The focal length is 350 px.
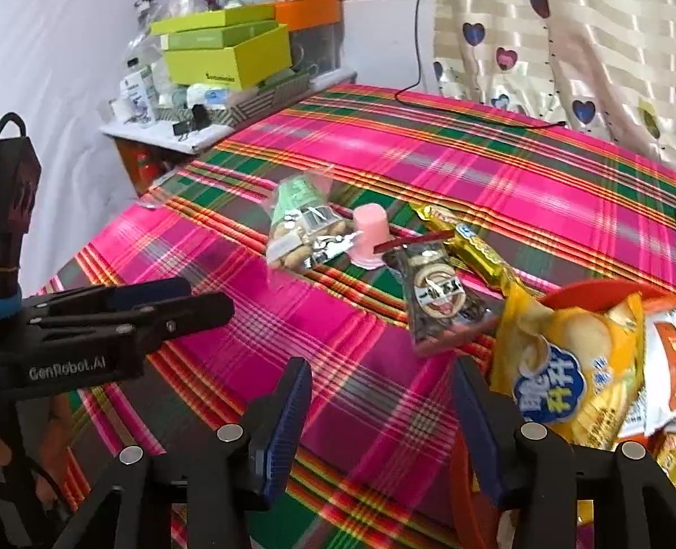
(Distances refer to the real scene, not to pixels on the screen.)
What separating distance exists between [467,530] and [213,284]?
26.9 cm

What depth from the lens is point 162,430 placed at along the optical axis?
8.17 inches

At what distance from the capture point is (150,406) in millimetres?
221

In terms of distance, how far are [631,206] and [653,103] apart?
27.8 centimetres

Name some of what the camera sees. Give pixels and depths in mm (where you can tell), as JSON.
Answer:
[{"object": "yellow chip bag", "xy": [567, 370], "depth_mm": 127}, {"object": "heart-patterned curtain", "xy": [635, 12]}, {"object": "orange-white packet", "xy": [675, 370]}]

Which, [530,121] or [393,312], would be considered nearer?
[393,312]

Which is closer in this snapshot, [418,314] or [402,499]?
[402,499]

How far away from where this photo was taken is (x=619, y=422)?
0.12 m

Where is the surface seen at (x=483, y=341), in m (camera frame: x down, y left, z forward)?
(0.047, -0.100, 0.223)

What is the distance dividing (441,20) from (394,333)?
652 millimetres

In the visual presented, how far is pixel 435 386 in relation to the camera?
0.21 meters

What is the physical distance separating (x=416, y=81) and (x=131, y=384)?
31.13 inches

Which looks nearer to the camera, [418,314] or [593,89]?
[418,314]

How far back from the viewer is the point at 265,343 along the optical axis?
249 mm

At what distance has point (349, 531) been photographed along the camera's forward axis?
0.504ft

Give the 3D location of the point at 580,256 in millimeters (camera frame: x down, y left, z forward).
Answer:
(-16, -219, 263)

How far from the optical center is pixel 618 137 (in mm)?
435

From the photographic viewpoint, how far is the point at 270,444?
7.6cm
